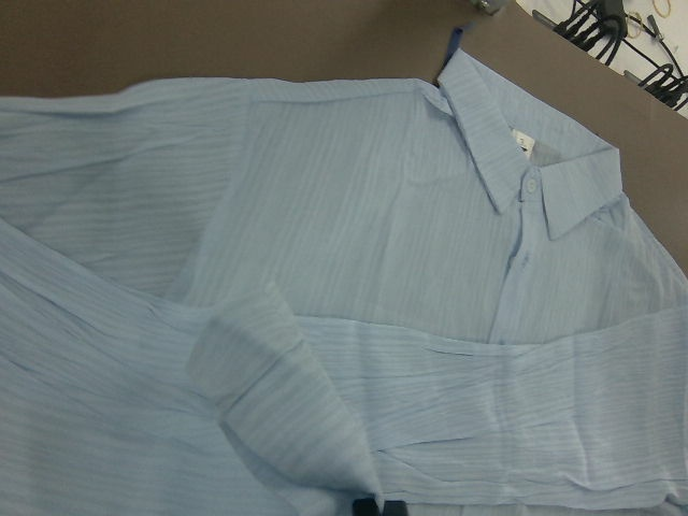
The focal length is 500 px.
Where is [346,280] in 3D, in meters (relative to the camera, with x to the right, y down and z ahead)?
(0.001, 0.013, 0.342)

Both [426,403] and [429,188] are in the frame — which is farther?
[429,188]

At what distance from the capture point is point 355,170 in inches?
13.99

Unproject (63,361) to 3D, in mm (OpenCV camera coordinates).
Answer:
(-146, 53, 261)

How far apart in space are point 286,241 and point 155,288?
3.38 inches

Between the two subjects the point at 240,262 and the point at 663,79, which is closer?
the point at 240,262

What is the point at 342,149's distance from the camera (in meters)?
0.353

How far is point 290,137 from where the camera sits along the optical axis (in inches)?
13.22

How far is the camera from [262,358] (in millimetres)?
206

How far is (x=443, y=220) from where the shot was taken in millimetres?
388

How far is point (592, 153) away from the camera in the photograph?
476mm

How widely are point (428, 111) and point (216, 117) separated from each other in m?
0.168

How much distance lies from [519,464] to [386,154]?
26.0 cm

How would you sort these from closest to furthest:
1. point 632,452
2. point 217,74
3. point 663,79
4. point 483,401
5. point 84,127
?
point 84,127, point 217,74, point 483,401, point 632,452, point 663,79

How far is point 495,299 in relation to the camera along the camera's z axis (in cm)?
40.2

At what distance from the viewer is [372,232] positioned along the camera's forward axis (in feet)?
1.167

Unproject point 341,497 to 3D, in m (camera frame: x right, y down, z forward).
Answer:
(-0.001, 0.087, 0.184)

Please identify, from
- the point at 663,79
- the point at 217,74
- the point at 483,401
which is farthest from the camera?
the point at 663,79

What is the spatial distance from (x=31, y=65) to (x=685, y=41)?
903 mm

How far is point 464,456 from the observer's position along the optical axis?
36.5 centimetres

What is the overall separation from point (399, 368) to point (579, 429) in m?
0.190

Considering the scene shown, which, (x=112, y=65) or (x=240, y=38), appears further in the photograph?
(x=240, y=38)

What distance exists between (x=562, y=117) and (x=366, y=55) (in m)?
0.211
